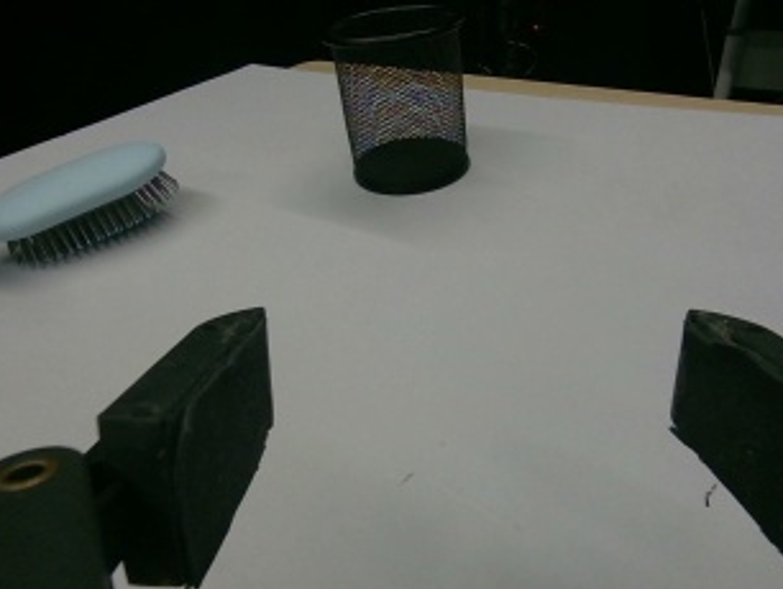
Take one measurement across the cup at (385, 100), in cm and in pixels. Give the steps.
True size ≈ 7.8 cm
Edge pixels: (341, 102), (464, 97)
Size in pixels = √((464 - 341)² + (102 - 97)²) = 123 px
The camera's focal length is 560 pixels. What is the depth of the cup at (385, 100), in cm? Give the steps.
Distance = focal length × true size / size in pixels = 560 × 7.8 / 123 = 35.5 cm
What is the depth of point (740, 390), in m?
0.080
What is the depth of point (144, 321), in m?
0.290
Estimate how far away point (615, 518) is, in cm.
17.8
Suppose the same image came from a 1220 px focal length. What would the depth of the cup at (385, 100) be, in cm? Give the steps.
Distance = focal length × true size / size in pixels = 1220 × 7.8 / 123 = 77.4 cm
